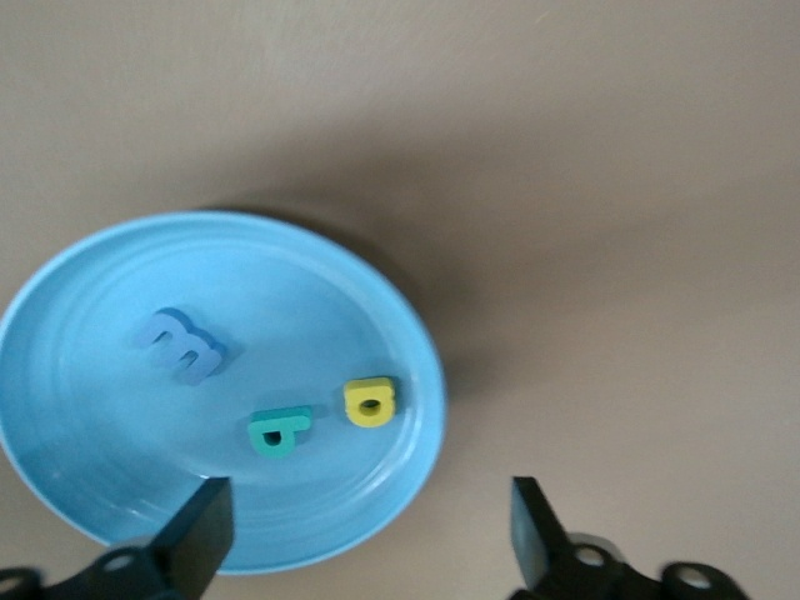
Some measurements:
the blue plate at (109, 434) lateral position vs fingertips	Left: 13.4 centimetres
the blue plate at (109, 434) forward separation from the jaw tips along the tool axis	7.1 centimetres
